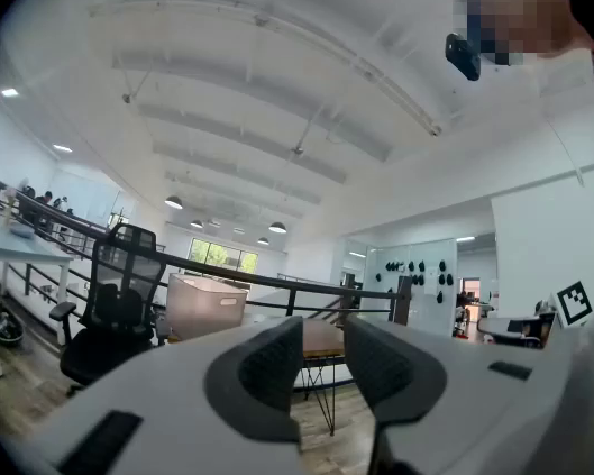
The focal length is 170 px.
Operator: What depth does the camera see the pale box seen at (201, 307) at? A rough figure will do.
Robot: 2 ft
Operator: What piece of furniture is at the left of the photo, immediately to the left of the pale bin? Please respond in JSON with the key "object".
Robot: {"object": "office chair"}
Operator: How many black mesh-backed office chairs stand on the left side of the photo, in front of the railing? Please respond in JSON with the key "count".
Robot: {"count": 1}
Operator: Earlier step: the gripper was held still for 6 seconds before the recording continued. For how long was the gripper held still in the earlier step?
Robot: 6 seconds
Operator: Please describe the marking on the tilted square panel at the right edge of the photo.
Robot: It bears a black-and-white blocky pattern resembling a fiducial marker.
